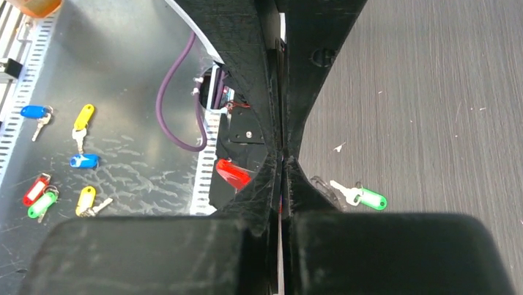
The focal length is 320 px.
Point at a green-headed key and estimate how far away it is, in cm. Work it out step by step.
Position in the image: (371, 199)
Endpoints: (340, 192), (387, 204)
Size in pixels = sqrt((387 - 340)^2 + (204 - 192)^2) = 49 px
Physical size ≈ 7.2 cm
Depth = focal length * physical size / size in pixels = 320 * 7.2 / 49 = 47.0 cm
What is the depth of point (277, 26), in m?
0.112
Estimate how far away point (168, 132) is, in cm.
53.2
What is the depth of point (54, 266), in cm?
3.1
